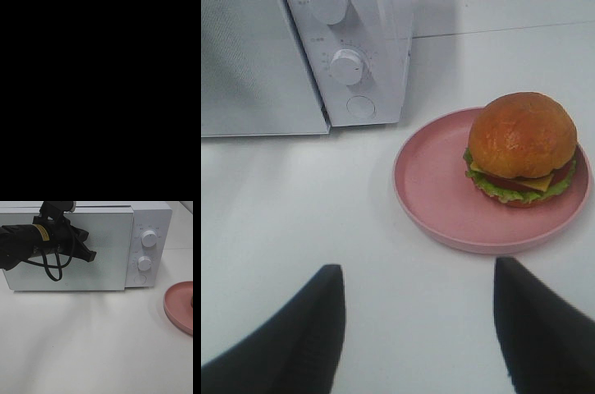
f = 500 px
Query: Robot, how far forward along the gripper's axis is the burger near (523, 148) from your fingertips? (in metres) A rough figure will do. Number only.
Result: 0.24
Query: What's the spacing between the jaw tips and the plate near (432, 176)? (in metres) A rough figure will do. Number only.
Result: 0.34
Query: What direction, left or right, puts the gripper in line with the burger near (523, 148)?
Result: right
